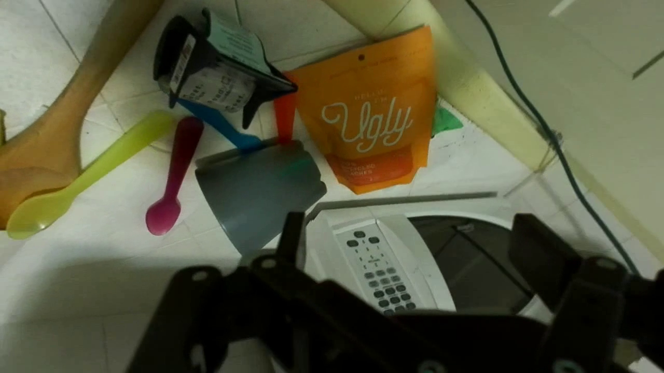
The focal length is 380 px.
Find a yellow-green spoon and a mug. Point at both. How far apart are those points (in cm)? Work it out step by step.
Yellow-green spoon: pixel (93, 178), depth ≈ 30.3 cm
Mug: pixel (257, 194), depth ≈ 32.4 cm
Gap in the image plane ≈ 12.7 cm
Depth gap = 32.4 − 30.3 = 2.1 cm
Total distance = √(gap in the image plane² + depth gap²) = √(12.7² + 2.1²) = 12.9 cm
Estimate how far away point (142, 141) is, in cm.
30.5
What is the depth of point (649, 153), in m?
0.699
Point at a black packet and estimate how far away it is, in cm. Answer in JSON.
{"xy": [218, 77], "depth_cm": 24.4}
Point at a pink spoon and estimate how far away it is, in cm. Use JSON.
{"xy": [174, 178], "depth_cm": 35.0}
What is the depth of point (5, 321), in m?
0.431
